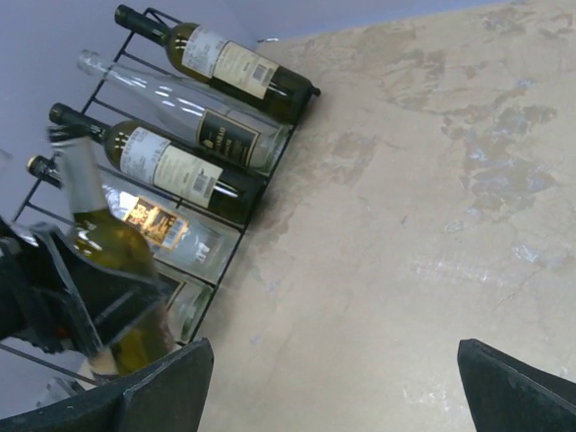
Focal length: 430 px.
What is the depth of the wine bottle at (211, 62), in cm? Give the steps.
True size ≈ 6.7 cm
Opposite edges: (202, 82), (224, 39)
Size in pixels = √((224 - 202)² + (82 - 39)²) = 48 px
Depth = focal length · true size / size in pixels = 430 · 6.7 / 48 = 60.0 cm
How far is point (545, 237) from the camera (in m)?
0.396
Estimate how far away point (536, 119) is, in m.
0.456
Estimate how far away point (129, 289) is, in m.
0.345
